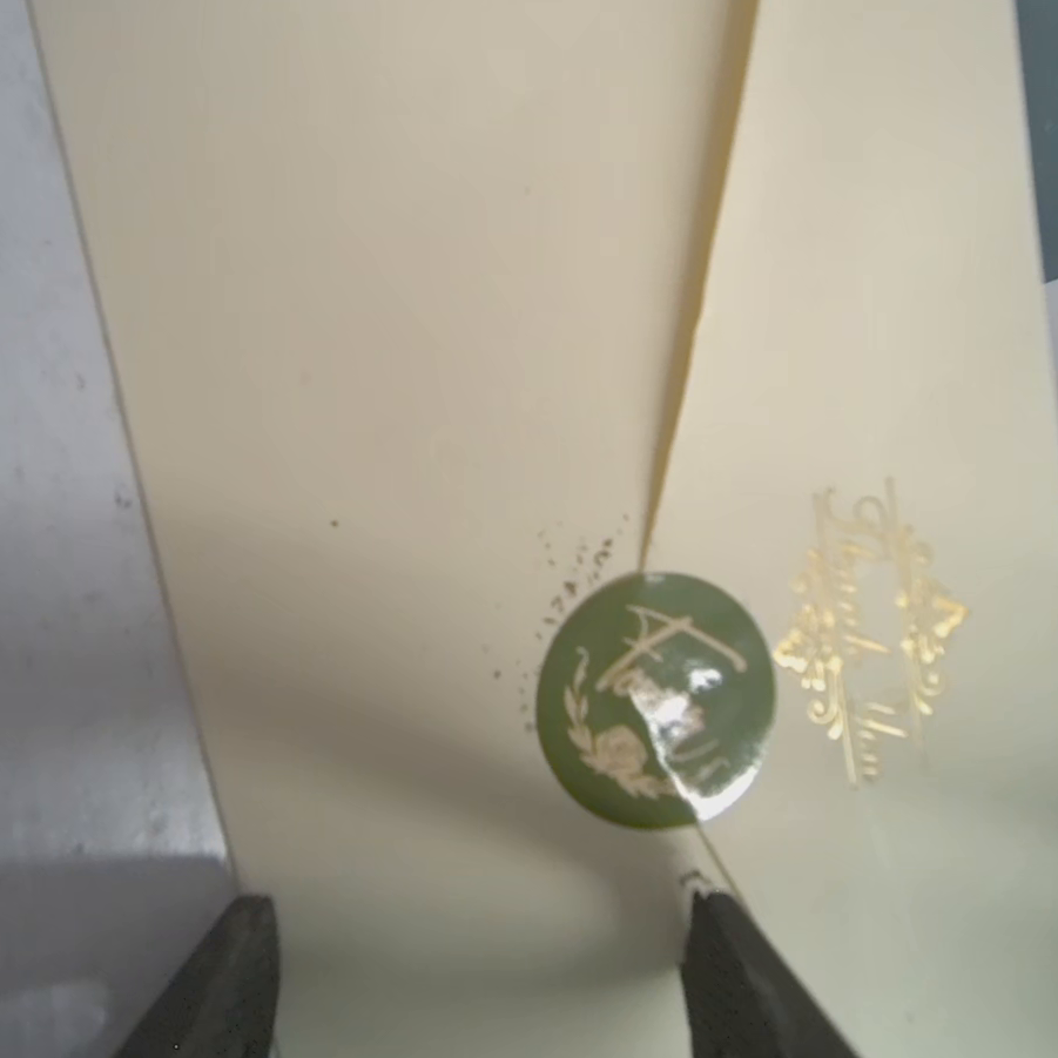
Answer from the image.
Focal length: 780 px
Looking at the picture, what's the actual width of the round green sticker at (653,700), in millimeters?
29 millimeters.
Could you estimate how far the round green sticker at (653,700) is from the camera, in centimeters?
10 centimeters.
